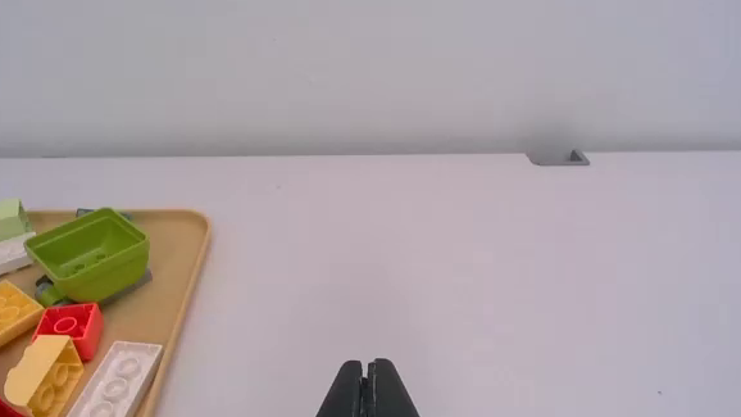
Q1. Which edge of the tub block at column 89, row 244, left or right as the camera sees it, should a person grab to hold it at the end nearest the gripper?
A1. Right

Q2. Would packing the tub block at column 89, row 244 away shrink the tally of items right of the gripper in the camera's view?
A2. No

